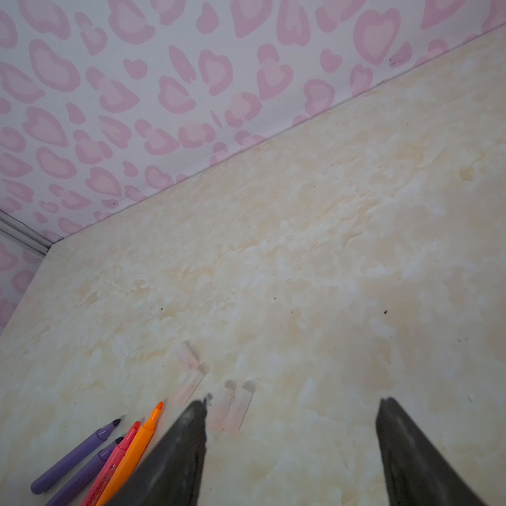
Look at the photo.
1. Which edge of the image, left or right, is the pink pen at (99,485) closer to than the gripper is?
left
2. To set a cup down as far from the pink pen at (99,485) as possible, which side of the image should it go on, right or left?
right
